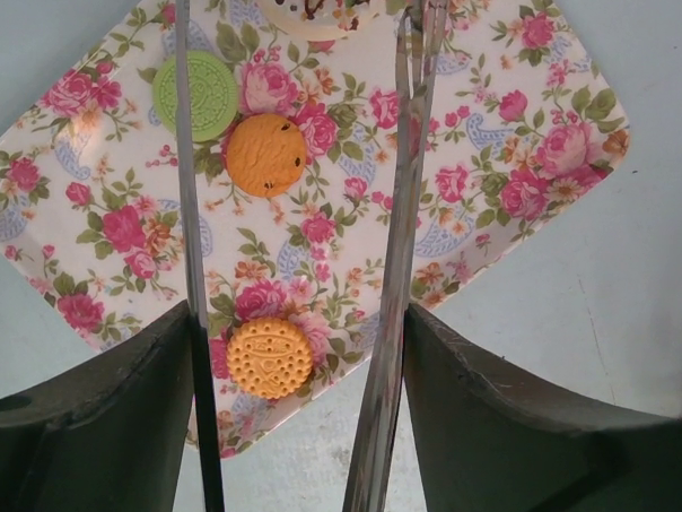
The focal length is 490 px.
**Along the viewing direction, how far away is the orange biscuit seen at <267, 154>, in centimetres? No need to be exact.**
About 25 centimetres.

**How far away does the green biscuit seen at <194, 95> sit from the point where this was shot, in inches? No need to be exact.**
About 9 inches.

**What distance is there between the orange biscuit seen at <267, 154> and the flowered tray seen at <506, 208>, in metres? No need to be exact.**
About 0.13 metres.

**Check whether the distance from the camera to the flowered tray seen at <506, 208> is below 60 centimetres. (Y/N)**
Y.

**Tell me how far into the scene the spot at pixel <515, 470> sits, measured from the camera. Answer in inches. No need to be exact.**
About 3 inches.

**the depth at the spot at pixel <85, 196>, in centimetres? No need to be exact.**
About 26 centimetres.

